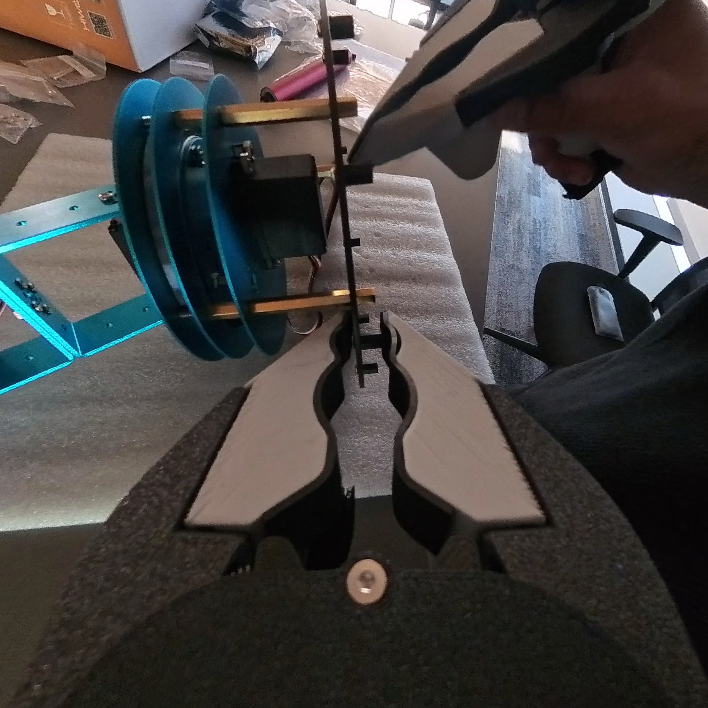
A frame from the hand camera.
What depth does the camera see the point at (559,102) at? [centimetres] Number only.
16.2
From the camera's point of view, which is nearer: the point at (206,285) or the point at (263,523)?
point at (263,523)
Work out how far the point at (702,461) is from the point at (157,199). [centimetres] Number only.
24.0
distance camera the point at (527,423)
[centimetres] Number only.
8.2
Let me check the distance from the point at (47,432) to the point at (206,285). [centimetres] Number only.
11.5
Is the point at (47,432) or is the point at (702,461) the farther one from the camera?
point at (47,432)
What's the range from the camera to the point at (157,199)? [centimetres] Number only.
11.7
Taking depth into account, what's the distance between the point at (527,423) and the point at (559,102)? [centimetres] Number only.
16.6
